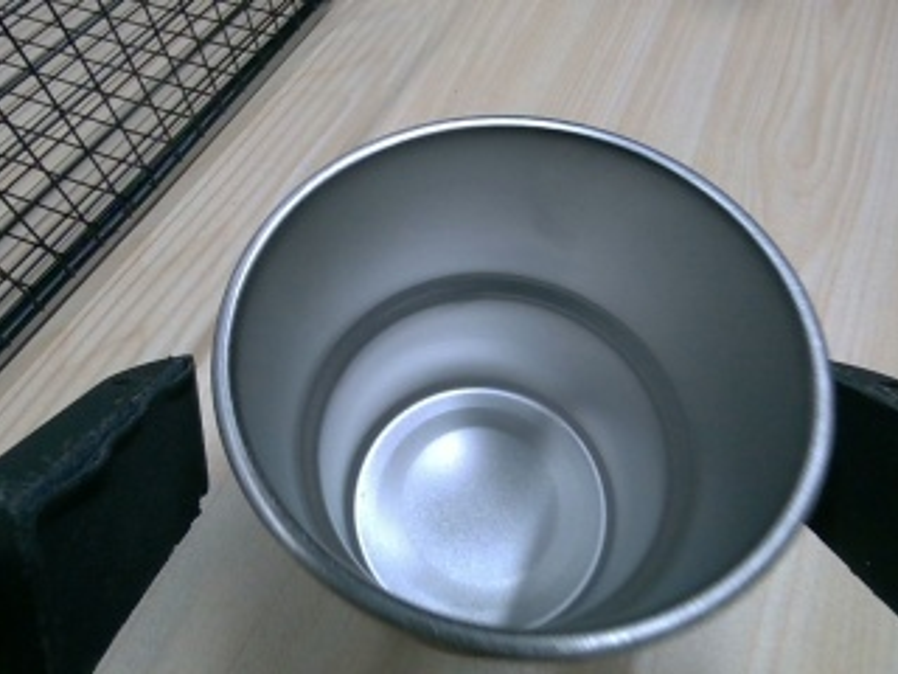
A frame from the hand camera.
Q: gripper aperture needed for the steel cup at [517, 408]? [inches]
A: Roughly 2.8 in.
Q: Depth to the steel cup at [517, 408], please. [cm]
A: Roughly 13.7 cm.
